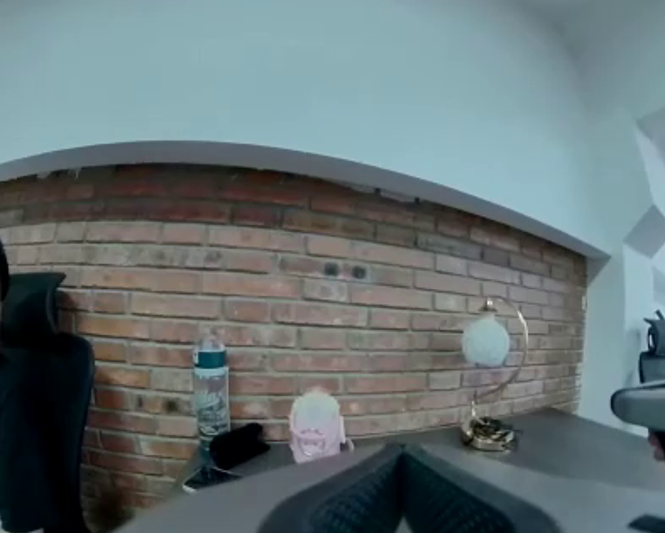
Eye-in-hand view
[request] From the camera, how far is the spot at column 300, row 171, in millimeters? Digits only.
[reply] 622
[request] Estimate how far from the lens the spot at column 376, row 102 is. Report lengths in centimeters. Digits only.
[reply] 59.5
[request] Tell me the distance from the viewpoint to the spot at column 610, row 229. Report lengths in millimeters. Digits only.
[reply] 693
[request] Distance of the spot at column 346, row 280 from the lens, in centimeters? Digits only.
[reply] 64.7
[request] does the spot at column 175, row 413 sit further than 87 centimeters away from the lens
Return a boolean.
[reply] false
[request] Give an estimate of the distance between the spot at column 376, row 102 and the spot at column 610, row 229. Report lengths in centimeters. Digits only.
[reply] 106.9
